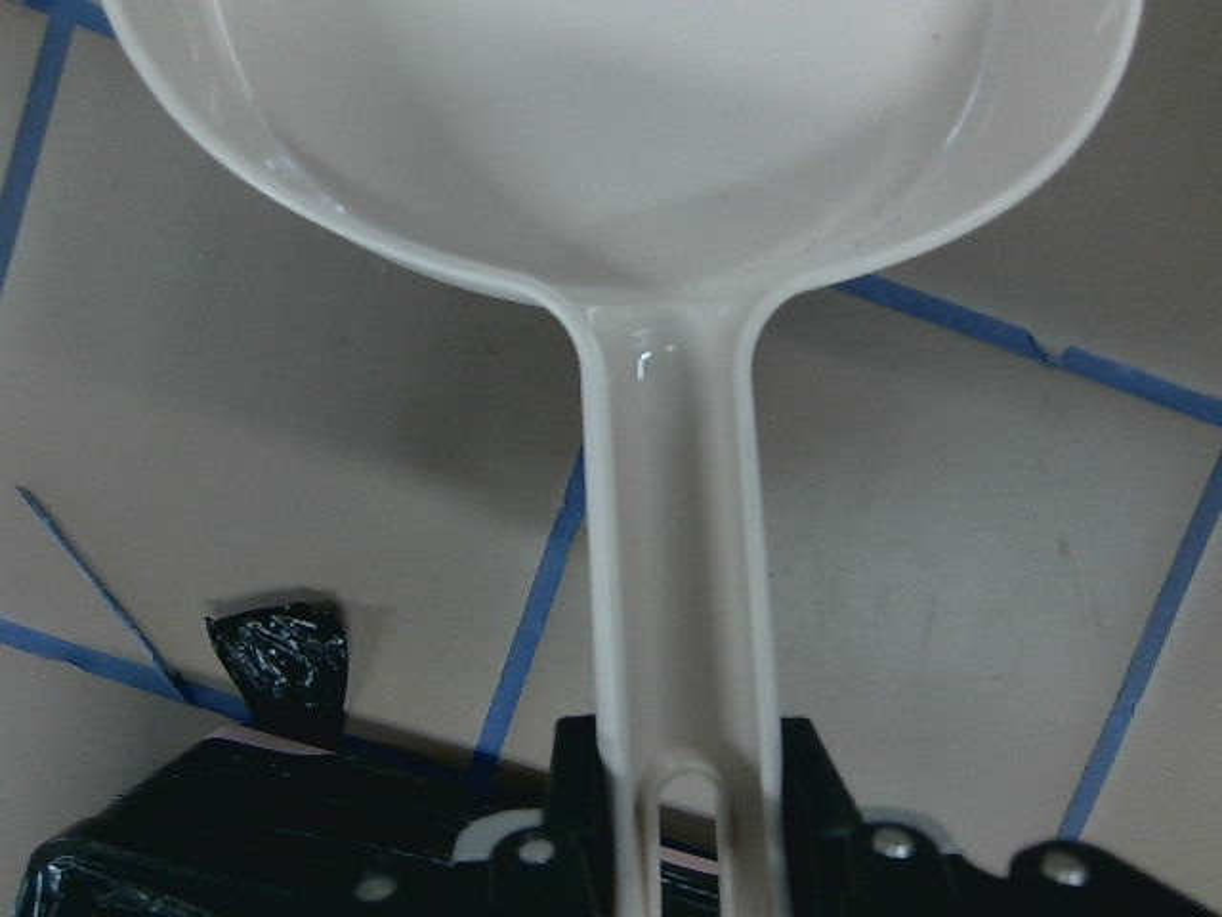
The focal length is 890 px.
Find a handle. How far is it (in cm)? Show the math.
Pixel: (684, 679)
Edge pixels: (594, 617), (767, 609)
Span in pixels = sqrt((767 - 594)^2 + (617 - 609)^2) = 173 px
Real span: about 2.8 cm
Depth = focal length * real span / span in pixels = 890 * 2.8 / 173 = 14.4 cm
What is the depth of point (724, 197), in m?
0.214
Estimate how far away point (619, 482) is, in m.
0.150
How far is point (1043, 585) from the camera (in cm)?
34.8
